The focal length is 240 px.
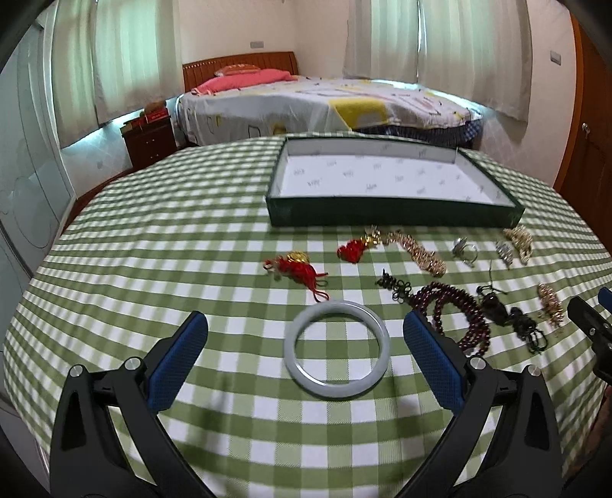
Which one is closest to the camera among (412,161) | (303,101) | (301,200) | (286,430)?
(286,430)

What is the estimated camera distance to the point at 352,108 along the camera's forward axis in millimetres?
555

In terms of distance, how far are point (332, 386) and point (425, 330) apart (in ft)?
0.222

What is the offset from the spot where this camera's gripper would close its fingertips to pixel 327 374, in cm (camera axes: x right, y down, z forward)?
(1.4, 4.5, 0.2)

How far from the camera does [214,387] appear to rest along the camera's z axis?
0.125 m

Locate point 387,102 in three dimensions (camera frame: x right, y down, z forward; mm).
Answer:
(261, -462, 619)

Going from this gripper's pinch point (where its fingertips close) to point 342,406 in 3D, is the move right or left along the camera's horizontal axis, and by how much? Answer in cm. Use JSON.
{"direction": "right", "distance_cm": 2.2}

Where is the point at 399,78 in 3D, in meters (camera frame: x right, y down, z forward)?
(0.755, -1.362, 1.435)

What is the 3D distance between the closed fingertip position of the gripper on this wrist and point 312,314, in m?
0.036

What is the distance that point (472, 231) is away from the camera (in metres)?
0.231

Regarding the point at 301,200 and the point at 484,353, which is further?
the point at 301,200

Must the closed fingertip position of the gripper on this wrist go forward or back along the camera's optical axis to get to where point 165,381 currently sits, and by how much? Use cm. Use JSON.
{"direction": "back", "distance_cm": 6.6}

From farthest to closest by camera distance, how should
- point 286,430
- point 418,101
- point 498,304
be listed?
1. point 418,101
2. point 498,304
3. point 286,430

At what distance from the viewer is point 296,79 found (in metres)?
1.918

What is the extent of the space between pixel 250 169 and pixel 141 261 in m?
0.226

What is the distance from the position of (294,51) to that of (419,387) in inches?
128.71

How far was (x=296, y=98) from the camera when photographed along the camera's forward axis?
0.598m

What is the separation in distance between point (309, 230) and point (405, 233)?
0.101 metres

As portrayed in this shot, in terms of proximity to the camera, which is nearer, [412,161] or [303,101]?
[412,161]

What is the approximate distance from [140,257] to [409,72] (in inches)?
81.38

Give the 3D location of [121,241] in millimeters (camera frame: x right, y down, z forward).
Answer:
(-244, -8, 242)

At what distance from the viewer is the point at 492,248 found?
0.209 metres

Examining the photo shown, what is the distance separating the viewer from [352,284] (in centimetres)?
18.6

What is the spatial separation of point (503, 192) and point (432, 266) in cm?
21.4

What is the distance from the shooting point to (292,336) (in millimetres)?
150

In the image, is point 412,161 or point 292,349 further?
point 412,161

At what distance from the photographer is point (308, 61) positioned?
215.6cm
